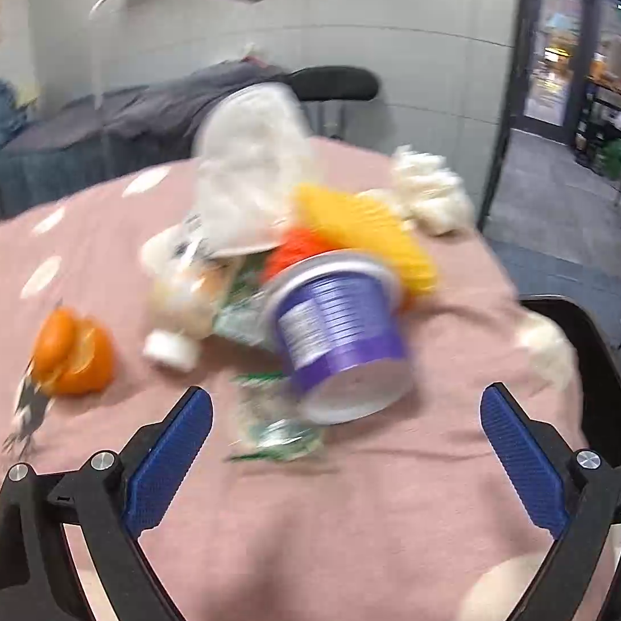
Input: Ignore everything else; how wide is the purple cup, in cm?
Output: Approx. 5.9 cm.
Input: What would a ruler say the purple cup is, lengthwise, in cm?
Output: Approx. 9.1 cm.
